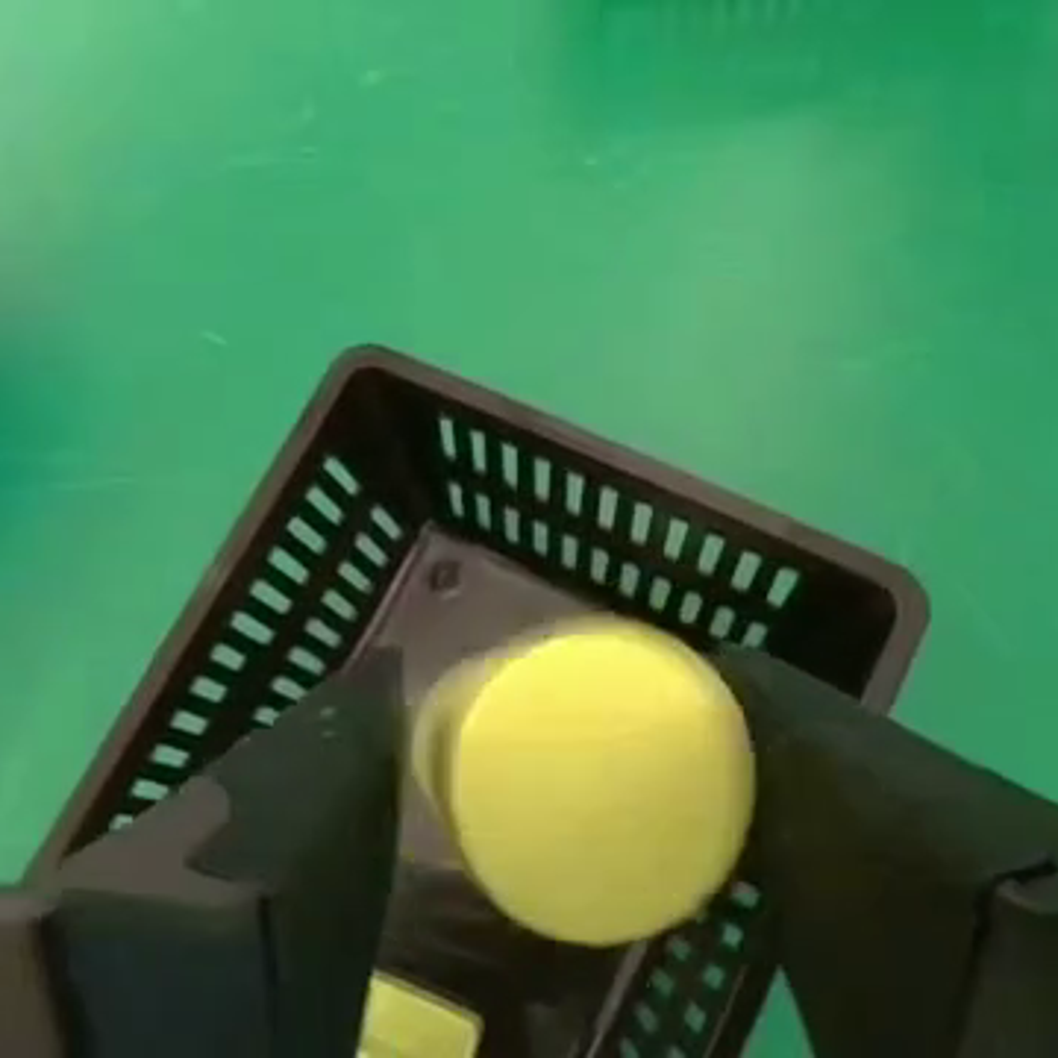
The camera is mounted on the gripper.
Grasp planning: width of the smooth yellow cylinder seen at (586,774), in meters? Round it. About 0.03m across.
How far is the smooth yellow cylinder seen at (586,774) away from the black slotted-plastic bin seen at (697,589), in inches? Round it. Just about 4in.
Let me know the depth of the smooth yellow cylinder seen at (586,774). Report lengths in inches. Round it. The camera is 3in from the smooth yellow cylinder seen at (586,774).
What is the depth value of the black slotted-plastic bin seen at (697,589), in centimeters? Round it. That's 18cm.
